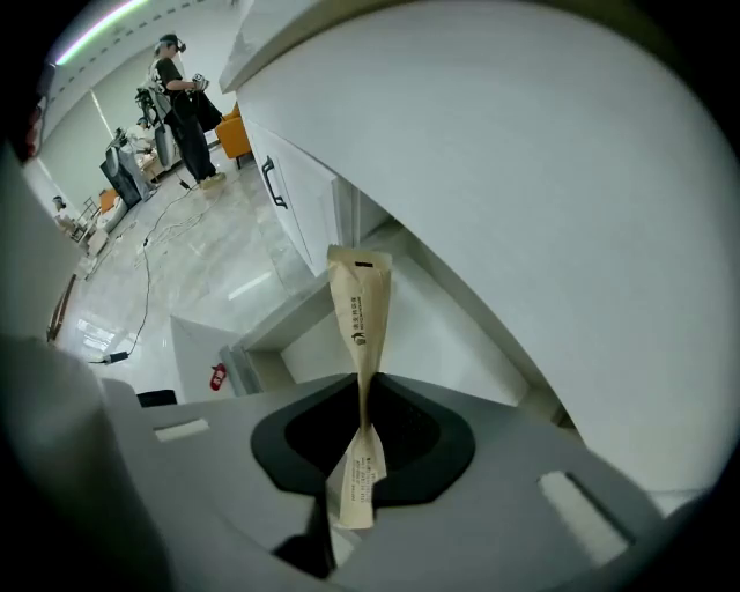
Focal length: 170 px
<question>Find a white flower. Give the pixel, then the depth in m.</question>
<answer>The camera can't see the white flower from here.</answer>
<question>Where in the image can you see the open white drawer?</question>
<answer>[289, 328]</answer>
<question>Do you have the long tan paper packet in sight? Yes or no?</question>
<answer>yes</answer>
